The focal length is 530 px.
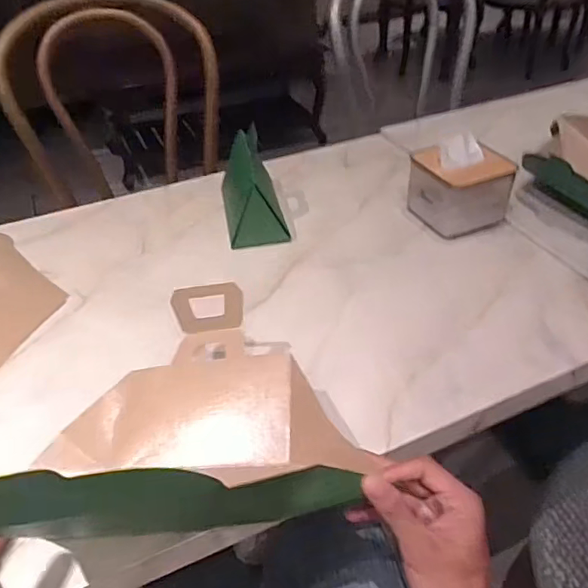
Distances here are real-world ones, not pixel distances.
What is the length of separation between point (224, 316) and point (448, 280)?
0.292 m

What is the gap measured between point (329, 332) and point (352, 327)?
27mm

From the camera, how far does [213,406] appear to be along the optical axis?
48.3 centimetres

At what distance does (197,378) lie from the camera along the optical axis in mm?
505

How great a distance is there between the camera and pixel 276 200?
80.8 cm

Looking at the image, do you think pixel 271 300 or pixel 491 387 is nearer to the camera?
pixel 491 387

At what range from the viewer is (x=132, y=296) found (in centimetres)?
66.2

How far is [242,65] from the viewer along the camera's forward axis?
267.7 centimetres

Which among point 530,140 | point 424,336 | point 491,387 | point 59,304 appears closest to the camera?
point 491,387

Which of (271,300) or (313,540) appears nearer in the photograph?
(313,540)

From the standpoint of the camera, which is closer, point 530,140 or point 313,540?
point 313,540

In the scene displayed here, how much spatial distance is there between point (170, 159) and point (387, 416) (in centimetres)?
87.1

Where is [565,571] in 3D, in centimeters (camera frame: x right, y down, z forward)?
(31.9, 32.7, 60.5)

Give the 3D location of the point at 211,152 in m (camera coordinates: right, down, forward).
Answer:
(-0.181, -0.309, 1.186)

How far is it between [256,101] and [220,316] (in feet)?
8.003

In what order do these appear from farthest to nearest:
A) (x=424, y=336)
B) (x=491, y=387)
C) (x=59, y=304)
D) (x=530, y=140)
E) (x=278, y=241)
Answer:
(x=530, y=140), (x=278, y=241), (x=59, y=304), (x=424, y=336), (x=491, y=387)

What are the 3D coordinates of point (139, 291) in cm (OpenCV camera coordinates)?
(-19.2, -0.3, 66.8)

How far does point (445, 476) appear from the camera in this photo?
0.382 metres

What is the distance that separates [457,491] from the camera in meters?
0.373

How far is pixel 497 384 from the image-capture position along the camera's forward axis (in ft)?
1.744

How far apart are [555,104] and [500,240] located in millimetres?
471

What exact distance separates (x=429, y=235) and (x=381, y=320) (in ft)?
0.585

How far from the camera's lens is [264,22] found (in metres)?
2.537
